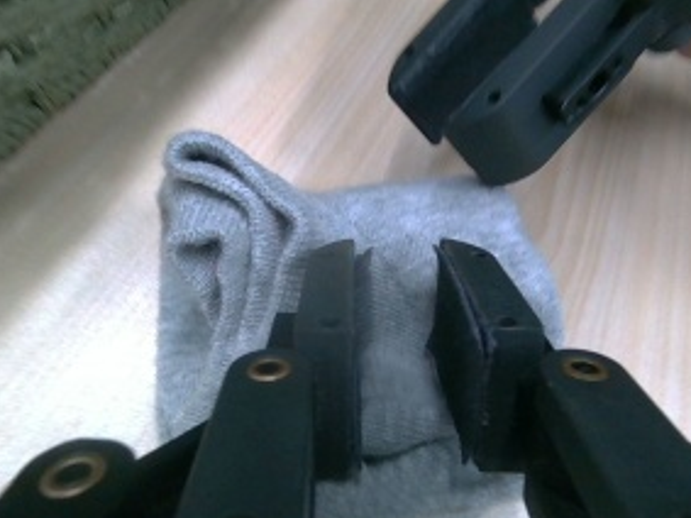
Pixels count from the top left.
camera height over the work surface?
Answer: 11.3cm.
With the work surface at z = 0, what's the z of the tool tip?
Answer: 1.9cm.
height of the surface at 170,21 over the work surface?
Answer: 0.0cm.
